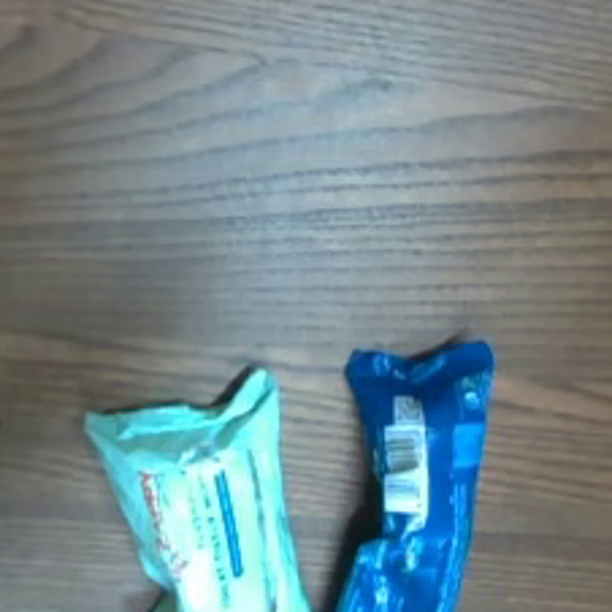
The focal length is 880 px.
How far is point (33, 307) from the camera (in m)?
0.361
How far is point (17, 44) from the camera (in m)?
0.347
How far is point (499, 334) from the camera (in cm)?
39.0
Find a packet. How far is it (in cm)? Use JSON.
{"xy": [188, 456], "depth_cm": 34.8}
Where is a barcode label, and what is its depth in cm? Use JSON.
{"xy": [404, 434], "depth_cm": 36.1}
